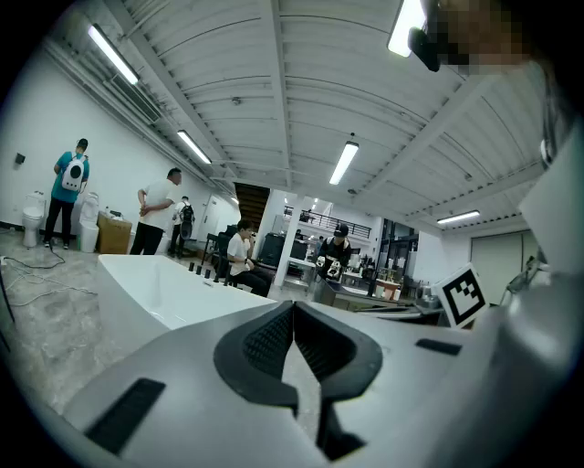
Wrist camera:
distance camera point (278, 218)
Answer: 5.20 meters
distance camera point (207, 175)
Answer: 4.27 meters
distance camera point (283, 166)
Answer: 3.24 meters
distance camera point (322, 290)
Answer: 1.66 meters
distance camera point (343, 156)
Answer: 1.92 meters
